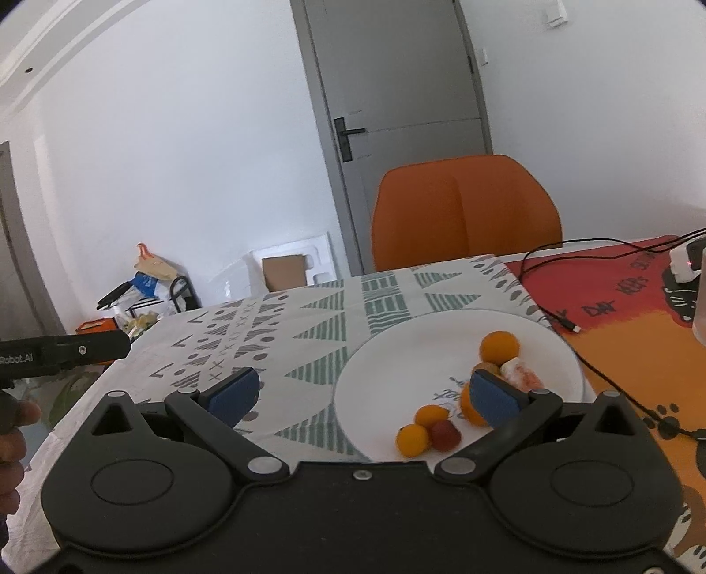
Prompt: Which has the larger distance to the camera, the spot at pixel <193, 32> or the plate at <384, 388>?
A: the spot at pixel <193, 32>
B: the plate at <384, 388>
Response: A

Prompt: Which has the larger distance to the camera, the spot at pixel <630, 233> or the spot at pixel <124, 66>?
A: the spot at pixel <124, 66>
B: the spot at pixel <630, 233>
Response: A

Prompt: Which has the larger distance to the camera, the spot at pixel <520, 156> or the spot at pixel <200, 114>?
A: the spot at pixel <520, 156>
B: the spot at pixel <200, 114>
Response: B

